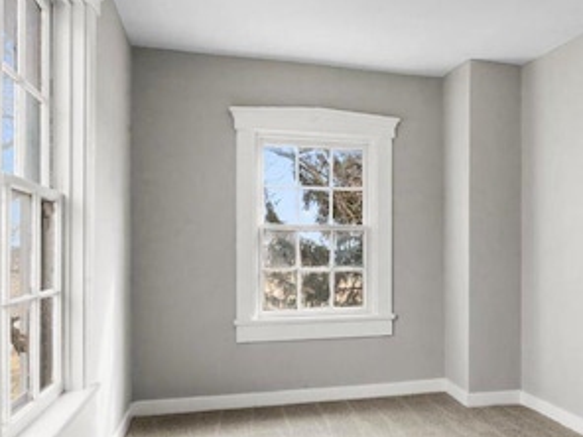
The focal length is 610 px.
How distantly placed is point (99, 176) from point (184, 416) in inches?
77.6

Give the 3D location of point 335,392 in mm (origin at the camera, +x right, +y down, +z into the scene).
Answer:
(349, 1324, 4594)

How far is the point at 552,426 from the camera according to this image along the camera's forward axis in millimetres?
3685

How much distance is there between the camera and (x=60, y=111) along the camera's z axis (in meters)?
2.82

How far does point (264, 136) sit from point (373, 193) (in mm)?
914

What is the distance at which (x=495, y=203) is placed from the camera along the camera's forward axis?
14.2 ft

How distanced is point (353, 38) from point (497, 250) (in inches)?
70.8

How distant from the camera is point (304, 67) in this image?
15.5 ft

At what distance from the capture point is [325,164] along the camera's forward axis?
4816 millimetres

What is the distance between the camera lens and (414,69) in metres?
4.73

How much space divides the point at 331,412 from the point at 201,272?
1.35m

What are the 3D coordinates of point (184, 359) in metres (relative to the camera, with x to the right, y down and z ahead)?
(-0.72, 1.00, 4.49)

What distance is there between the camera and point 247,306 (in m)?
4.57

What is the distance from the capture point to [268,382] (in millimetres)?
4552

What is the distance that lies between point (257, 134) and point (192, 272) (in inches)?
43.4

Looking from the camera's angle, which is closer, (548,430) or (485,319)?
(548,430)

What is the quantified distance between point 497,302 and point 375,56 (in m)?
2.00

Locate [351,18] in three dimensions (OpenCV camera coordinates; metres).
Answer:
(0.38, -1.20, 3.78)

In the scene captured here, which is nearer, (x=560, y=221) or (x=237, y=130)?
(x=560, y=221)

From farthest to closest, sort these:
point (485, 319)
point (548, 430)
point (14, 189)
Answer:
point (485, 319) > point (548, 430) > point (14, 189)

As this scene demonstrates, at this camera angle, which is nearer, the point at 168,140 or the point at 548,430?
the point at 548,430

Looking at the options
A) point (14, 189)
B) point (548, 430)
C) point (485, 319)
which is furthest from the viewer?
point (485, 319)

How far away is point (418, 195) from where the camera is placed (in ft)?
15.7
